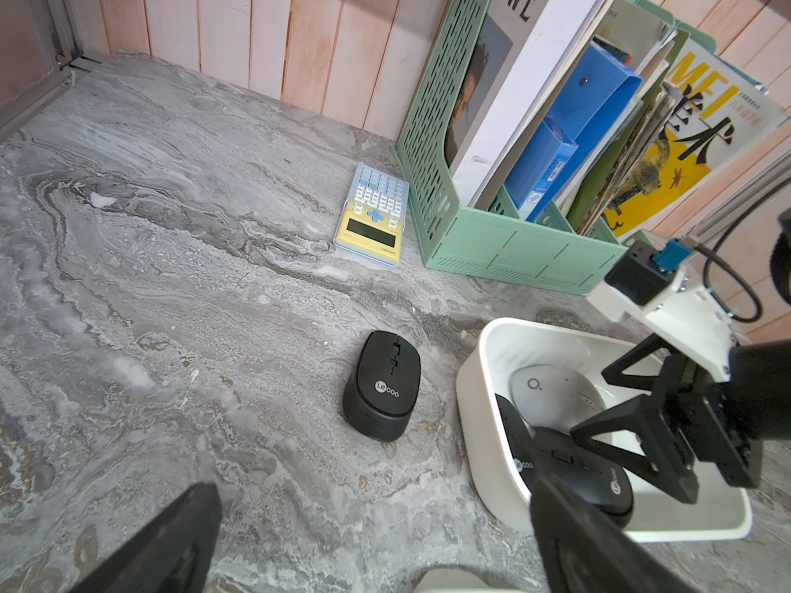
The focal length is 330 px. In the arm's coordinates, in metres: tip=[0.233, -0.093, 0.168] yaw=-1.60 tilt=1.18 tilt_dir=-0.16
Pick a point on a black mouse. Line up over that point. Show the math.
Black mouse: pixel (596, 478)
Spot straight below the gripper: (297, 548)
Gap right in the picture ≈ 0.231 m
Gap up in the picture ≈ 0.048 m
Picture right, in the arm's axes = (cos(yaw), sin(yaw)) = (cos(-1.60), sin(-1.60)) = (-0.029, -1.000)
Picture up, in the arm's axes = (-sin(yaw), cos(yaw)) = (1.000, -0.029)
Move = gap right · picture right + gap up · picture up = 0.231 · (-0.029, -1.000) + 0.048 · (1.000, -0.029) = (0.041, -0.232) m
Goal = tip + move = (0.233, -0.093) + (0.041, -0.232) = (0.274, -0.325) m
Length of the move = √(0.041² + (-0.232)²) = 0.236 m
Lined up already (within 0.02 m)? 0.236 ≥ 0.02, so no
